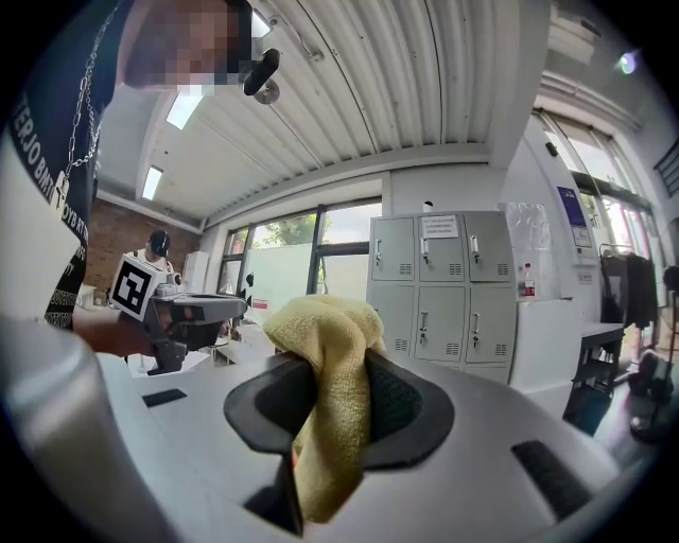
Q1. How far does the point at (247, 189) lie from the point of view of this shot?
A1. 2.413 meters

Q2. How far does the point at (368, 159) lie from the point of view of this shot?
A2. 1.629 meters

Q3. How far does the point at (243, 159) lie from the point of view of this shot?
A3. 1.734 meters

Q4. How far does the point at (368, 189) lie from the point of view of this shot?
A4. 1.852 meters

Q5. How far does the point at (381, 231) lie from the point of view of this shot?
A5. 1.054 meters

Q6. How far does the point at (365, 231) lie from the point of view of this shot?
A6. 1.981 meters

